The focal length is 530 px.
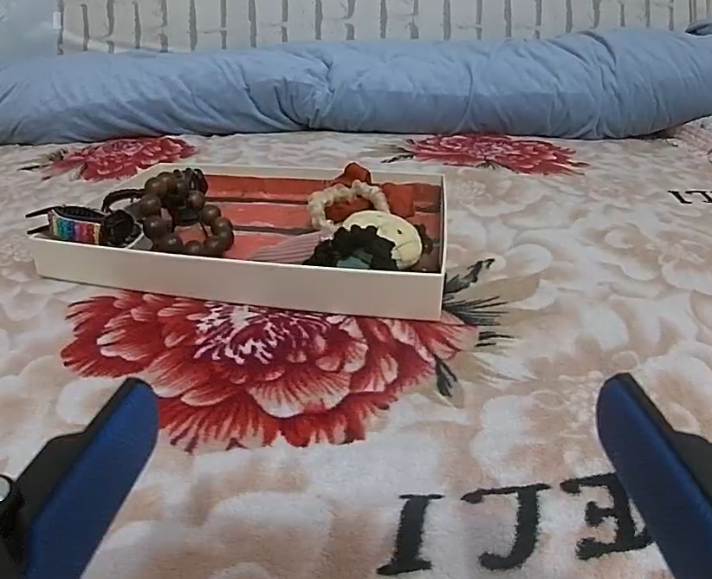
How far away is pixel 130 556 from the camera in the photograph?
0.178m

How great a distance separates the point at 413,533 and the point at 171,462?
0.114 meters

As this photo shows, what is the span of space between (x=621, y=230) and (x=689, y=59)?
24.04 inches

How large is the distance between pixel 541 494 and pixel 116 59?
110.7 centimetres

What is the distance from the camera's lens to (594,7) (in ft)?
3.762

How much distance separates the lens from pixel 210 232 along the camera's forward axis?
0.459 m

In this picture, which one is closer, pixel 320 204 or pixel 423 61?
pixel 320 204

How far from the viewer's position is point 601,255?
418mm

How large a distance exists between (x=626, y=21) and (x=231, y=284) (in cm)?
133.2

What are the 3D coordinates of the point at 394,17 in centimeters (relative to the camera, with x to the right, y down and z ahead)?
(9.2, -66.2, 118.6)

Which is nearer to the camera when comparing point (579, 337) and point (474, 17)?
point (579, 337)

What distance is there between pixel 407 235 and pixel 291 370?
14.1cm

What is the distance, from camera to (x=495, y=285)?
0.392m

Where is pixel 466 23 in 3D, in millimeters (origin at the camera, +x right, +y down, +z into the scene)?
(274, -654, 1188)

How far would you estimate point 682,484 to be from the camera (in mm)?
72

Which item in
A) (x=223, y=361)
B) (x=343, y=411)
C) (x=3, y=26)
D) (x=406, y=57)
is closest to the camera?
(x=343, y=411)

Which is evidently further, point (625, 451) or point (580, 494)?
point (580, 494)

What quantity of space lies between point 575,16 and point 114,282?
4.225 ft

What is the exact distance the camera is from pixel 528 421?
0.257m

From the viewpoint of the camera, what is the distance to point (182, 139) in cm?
85.7

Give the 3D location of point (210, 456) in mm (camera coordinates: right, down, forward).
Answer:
(-68, 79, 237)

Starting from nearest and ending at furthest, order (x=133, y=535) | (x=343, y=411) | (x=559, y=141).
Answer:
(x=133, y=535) → (x=343, y=411) → (x=559, y=141)

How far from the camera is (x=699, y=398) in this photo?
24.5 centimetres
